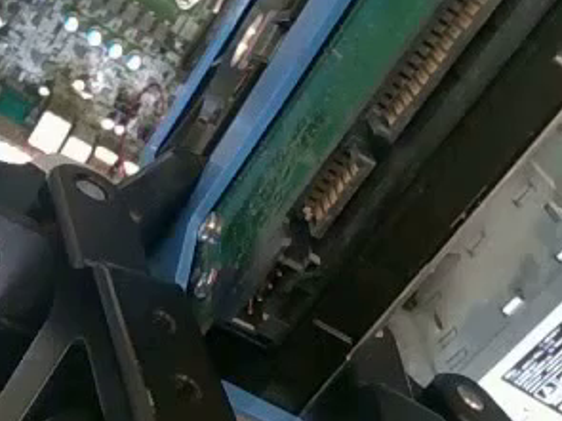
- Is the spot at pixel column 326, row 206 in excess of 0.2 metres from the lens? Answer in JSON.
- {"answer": false}
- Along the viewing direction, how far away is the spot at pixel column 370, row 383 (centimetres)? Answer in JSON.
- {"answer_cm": 11.3}
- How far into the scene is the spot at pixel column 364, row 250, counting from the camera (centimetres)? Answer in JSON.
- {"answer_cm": 11.2}
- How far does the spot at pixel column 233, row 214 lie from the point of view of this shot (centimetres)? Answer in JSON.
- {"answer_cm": 12.7}
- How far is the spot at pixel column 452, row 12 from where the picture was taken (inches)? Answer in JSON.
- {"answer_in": 4.1}
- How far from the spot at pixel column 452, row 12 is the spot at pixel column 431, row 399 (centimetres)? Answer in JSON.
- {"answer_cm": 5.9}
